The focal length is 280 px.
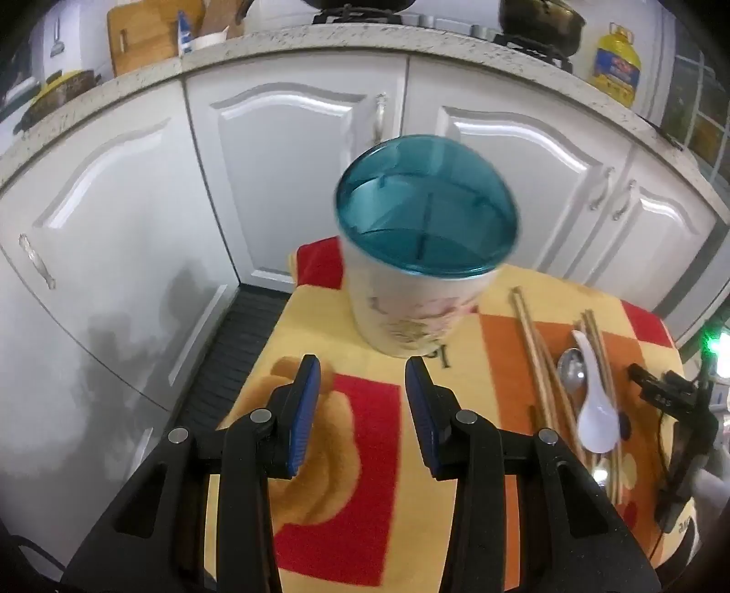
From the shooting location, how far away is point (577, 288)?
286 mm

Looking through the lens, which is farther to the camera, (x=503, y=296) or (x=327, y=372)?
(x=503, y=296)

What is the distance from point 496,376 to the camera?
22.3cm

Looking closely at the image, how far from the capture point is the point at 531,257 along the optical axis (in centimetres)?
53.8

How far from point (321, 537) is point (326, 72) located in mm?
580

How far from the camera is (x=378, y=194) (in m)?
0.210

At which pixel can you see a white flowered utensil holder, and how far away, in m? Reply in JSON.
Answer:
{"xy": [410, 310], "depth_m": 0.166}

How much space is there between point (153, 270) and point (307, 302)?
42.2 cm

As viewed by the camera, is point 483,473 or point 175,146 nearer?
point 483,473

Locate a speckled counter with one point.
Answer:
[319, 37]

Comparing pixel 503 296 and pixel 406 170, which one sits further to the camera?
pixel 503 296

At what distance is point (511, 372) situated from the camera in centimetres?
22.4

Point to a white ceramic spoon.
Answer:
[595, 410]

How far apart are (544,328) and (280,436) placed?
28.2cm

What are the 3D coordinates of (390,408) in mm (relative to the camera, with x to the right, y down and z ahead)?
(23, 86, 208)

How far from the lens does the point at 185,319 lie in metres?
0.593

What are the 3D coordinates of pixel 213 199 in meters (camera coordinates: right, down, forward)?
(-0.380, -0.254, 0.620)

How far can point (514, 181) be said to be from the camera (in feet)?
1.397

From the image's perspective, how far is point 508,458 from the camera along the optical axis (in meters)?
0.063

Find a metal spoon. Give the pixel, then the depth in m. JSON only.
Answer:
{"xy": [572, 369], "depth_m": 0.205}

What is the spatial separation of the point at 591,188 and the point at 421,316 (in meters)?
0.503
